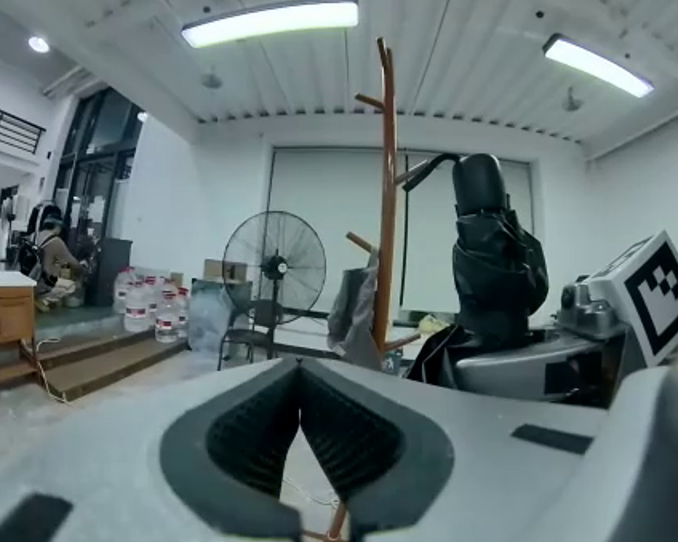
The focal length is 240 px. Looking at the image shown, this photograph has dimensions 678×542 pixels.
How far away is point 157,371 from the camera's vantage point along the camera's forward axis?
166.2 centimetres

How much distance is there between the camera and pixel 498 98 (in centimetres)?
200.3

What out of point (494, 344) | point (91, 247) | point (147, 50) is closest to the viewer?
point (494, 344)

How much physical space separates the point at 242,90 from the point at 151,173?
198.0cm

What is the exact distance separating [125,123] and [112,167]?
34.54 inches

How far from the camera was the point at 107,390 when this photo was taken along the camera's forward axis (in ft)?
3.81

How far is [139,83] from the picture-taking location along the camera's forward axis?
1.51 metres

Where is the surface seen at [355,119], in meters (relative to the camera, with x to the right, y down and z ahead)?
(0.253, -1.832, 2.608)

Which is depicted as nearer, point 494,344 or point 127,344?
point 494,344

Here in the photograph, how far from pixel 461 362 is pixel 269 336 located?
1.83 m

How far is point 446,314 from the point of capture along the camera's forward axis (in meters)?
2.91

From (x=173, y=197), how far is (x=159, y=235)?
0.59 meters

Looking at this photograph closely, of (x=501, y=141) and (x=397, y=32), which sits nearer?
(x=397, y=32)

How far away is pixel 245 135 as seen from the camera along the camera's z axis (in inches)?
105.16

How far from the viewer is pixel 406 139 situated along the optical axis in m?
2.62

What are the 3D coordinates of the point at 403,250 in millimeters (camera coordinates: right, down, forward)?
(780, -241, 2897)

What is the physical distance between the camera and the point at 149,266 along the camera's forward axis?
280.0 centimetres

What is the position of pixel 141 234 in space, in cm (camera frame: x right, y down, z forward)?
(-287.0, -48.0, 279.0)

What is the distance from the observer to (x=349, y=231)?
114.76 inches

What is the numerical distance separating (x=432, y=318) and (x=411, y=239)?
0.99 metres

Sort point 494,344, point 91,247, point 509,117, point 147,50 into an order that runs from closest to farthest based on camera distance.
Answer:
point 494,344 → point 147,50 → point 91,247 → point 509,117

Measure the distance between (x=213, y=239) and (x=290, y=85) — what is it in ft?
6.72

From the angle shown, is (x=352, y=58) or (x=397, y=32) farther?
(x=352, y=58)
